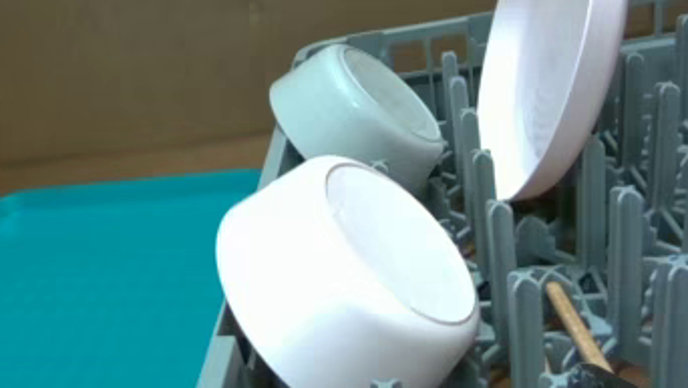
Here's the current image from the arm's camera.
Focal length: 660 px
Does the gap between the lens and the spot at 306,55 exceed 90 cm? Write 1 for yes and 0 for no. 0
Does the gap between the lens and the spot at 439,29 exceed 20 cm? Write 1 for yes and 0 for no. 1
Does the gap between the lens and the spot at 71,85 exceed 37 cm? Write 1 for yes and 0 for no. 1
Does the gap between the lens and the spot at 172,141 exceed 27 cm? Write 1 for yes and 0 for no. 1
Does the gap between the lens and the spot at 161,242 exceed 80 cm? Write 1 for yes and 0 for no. 0
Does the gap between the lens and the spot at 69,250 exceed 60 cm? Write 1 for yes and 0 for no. 0
